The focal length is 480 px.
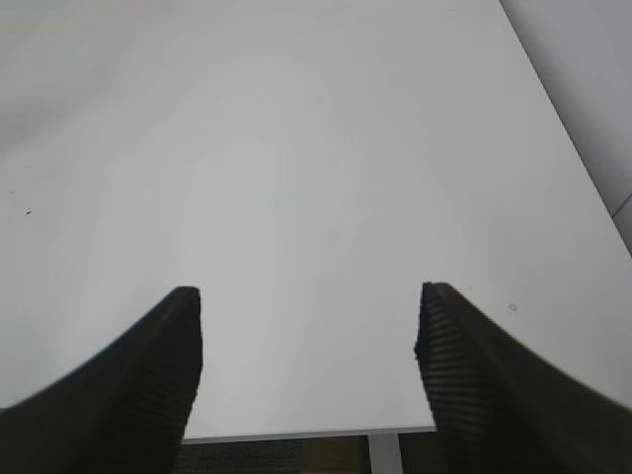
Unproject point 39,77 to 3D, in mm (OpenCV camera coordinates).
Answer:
(-299, -151, 523)

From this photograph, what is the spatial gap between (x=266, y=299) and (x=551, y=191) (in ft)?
0.97

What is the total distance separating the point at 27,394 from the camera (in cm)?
33.2

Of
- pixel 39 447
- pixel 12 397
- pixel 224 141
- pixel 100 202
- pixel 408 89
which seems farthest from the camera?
pixel 408 89

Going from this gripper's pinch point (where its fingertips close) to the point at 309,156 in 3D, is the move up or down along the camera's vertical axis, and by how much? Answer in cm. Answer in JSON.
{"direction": "up", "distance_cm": 8.8}

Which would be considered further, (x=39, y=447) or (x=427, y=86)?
(x=427, y=86)

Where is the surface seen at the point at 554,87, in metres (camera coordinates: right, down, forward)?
(0.288, -0.160, 0.596)

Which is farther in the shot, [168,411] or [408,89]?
[408,89]

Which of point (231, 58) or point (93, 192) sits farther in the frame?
point (231, 58)

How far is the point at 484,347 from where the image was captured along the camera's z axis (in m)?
0.09

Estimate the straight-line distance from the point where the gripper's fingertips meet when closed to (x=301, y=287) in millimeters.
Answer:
275

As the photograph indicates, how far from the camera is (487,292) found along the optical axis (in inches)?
15.80

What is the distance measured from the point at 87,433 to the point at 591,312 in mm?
419

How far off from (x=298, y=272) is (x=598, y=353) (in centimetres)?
24.0

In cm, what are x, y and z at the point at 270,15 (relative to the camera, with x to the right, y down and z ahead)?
(-6.2, -26.1, 62.5)

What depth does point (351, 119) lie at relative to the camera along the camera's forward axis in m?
0.52

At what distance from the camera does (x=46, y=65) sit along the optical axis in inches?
21.10

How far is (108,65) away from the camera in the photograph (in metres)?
0.54

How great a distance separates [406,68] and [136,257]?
37.4cm

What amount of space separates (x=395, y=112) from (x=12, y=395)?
1.392ft

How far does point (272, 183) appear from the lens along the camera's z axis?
1.504ft

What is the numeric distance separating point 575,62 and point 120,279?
20.80 inches

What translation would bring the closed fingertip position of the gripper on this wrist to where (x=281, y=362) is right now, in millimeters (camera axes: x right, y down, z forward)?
(-26, 80, 236)

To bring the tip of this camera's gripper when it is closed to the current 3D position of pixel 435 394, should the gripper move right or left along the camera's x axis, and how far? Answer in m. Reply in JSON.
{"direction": "right", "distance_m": 0.028}

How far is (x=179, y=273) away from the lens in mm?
395

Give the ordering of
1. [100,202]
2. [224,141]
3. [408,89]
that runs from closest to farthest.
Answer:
1. [100,202]
2. [224,141]
3. [408,89]

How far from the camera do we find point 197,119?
0.50m
